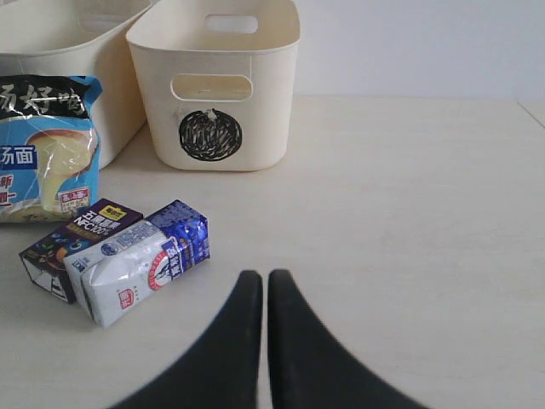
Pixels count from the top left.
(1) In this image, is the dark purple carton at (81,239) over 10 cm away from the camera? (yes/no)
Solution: yes
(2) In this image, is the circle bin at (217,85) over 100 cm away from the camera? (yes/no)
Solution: no
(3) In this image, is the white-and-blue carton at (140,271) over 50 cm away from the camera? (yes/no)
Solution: no
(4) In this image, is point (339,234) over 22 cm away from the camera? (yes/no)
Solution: yes
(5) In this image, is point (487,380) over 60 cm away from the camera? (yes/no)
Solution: no
